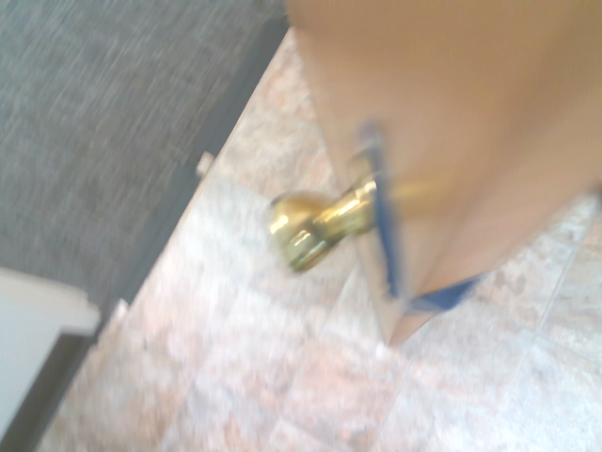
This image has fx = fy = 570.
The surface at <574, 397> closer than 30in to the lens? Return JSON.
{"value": false}
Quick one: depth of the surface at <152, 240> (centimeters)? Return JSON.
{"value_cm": 132.6}
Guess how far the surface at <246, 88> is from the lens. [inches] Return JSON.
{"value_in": 54.4}
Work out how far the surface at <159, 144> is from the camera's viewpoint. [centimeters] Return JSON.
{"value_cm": 138.3}
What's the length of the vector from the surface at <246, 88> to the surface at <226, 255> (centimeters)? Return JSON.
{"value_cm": 41.2}
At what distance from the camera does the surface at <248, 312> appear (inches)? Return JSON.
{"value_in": 49.6}
